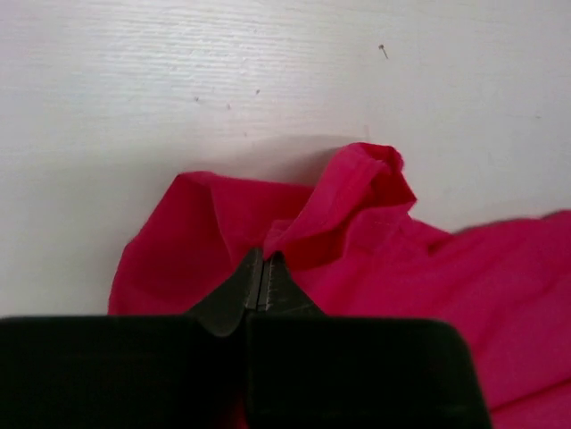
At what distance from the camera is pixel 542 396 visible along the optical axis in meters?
0.357

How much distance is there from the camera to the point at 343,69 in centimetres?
22.4

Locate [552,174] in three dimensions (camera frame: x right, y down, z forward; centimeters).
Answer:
(23.5, -3.7, 29.7)

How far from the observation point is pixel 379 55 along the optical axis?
228 mm

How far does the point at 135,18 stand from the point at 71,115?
0.062 m

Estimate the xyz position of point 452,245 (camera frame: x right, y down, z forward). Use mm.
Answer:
(141, 22, 282)

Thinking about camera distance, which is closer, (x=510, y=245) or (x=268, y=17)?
(x=268, y=17)

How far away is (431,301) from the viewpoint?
0.291 m

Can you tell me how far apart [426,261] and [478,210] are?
0.200 ft

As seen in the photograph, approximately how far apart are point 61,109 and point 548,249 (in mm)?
393

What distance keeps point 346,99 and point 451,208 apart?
0.410ft

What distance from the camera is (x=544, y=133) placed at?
0.930 ft

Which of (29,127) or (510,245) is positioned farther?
(510,245)

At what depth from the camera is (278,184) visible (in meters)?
0.222

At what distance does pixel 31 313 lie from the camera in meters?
0.209

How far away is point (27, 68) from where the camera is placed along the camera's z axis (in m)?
0.177

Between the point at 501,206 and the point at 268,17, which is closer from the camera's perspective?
the point at 268,17

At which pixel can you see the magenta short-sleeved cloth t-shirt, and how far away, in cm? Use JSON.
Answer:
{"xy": [375, 268], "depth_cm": 26.8}
